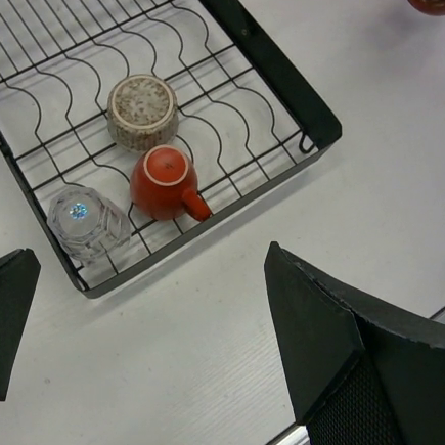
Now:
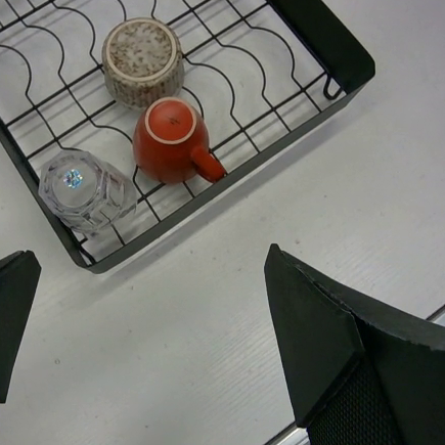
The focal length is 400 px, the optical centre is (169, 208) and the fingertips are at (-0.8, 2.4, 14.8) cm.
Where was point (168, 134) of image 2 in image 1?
[163, 177]
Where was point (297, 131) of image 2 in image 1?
[275, 180]
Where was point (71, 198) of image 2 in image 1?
[74, 229]
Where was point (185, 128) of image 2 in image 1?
[179, 172]
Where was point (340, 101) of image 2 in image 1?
[313, 156]
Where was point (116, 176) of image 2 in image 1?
[115, 211]
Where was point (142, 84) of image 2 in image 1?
[142, 131]
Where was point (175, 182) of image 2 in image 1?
[166, 219]
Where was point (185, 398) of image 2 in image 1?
[165, 420]
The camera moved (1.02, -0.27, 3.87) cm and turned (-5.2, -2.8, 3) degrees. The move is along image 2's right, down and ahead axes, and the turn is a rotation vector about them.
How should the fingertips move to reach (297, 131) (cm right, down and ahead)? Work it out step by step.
In image 1: (275, 180)
Lens distortion: small
Corrected for the turn = (275, 180) rotated by (5.2, 2.8, -3) degrees = (295, 136)
Shift in y = 136 - 131 = 5 px, too small to triangulate
Depth by eye ≈ 32.4 cm
Right of the camera = (x - centre x) * depth / focal length = (297 - 169) * 32.4 / 400 = 10.4 cm
Down from the camera = (y - centre y) * depth / focal length = (131 - 208) * 32.4 / 400 = -6.2 cm
From the fingertips = (right, down, depth) - fingertips = (10.4, -6.2, 32.4) - (-0.8, 2.4, 14.8) = (11.2, -8.6, 17.6) cm
Between the fingers? no
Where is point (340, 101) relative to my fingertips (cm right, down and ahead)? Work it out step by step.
In image 1: (313, 156)
Lens distortion: small
Corrected for the turn = (313, 156) rotated by (5.2, 2.8, -3) degrees = (334, 109)
Shift in y = 109 - 101 = 8 px, too small to triangulate
Depth by eye ≈ 32.0 cm
Right of the camera = (x - centre x) * depth / focal length = (340 - 169) * 32.0 / 400 = 13.7 cm
Down from the camera = (y - centre y) * depth / focal length = (101 - 208) * 32.0 / 400 = -8.6 cm
From the fingertips = (right, down, depth) - fingertips = (13.7, -8.6, 32.0) - (-0.8, 2.4, 14.8) = (14.5, -11.0, 17.2) cm
Between the fingers? no
